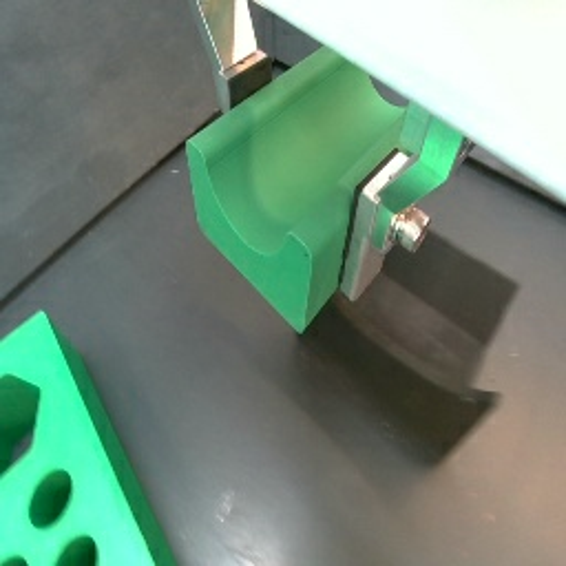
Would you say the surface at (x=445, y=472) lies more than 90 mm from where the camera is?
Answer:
Yes
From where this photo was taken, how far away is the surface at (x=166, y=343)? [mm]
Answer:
274 mm
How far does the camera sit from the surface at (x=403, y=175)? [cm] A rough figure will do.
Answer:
11 cm
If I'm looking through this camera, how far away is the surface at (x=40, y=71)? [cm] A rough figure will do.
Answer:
31 cm
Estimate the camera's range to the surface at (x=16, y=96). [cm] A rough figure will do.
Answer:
30 cm
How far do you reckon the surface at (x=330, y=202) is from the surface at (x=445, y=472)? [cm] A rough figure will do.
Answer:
18 cm
